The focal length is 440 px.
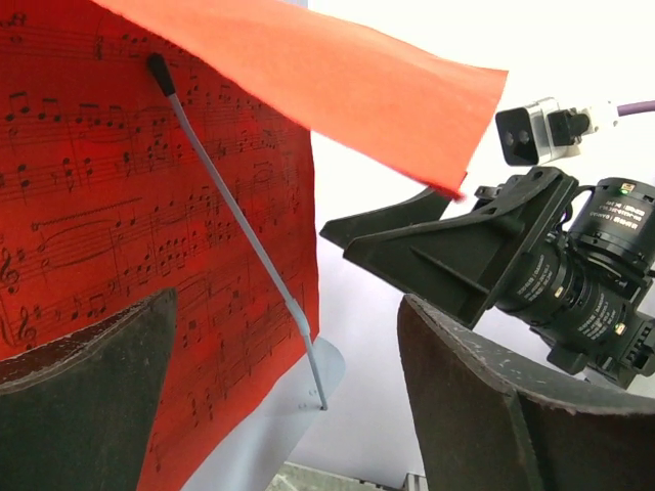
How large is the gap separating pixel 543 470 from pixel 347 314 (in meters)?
0.675

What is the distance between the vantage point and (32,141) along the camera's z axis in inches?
4.38

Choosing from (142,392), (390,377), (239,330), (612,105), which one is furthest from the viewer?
(390,377)

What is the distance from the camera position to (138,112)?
143 millimetres

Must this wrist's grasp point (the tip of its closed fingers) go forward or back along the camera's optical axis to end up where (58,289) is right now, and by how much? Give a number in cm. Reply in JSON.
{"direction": "back", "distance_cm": 2.7}

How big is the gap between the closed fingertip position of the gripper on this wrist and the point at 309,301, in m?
0.135

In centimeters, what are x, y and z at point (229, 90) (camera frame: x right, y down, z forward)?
(-4.2, -6.6, 18.7)

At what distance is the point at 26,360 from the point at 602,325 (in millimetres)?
333

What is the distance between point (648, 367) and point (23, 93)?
0.407 m

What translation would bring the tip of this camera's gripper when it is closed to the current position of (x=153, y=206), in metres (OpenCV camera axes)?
(-0.048, -0.032, 0.005)

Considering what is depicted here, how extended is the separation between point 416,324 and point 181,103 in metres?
0.114

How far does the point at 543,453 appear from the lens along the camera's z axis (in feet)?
0.199

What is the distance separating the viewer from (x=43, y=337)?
118 mm

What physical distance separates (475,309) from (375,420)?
1.968 ft

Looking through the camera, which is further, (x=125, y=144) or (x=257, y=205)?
(x=257, y=205)

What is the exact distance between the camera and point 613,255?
1.001 ft

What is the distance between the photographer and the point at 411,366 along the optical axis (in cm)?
12.9

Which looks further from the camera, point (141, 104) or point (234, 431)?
point (234, 431)

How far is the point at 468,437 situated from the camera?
86 mm

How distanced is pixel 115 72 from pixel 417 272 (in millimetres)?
178

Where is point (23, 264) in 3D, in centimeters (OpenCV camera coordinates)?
(-8.1, 0.5, 11.2)

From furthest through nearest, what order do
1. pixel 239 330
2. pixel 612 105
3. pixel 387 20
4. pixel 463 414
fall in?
pixel 387 20 → pixel 612 105 → pixel 239 330 → pixel 463 414

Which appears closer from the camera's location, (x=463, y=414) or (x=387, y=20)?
(x=463, y=414)

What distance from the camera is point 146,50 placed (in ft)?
0.467

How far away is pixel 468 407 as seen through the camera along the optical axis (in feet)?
0.283

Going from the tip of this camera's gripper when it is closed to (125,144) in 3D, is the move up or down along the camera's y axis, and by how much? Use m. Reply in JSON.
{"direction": "up", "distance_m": 0.051}

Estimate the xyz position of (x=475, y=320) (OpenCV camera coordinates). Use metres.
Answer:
(0.081, 0.041, 0.247)
